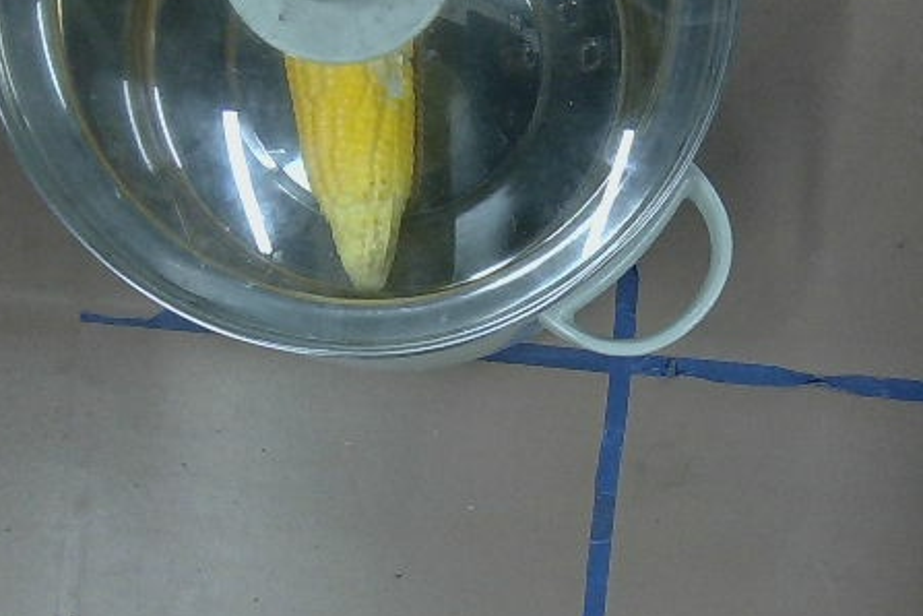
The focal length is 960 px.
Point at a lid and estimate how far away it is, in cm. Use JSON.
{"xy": [484, 162], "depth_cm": 40.3}
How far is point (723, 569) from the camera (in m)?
0.45
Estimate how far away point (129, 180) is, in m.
0.32
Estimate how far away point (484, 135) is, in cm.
40.4
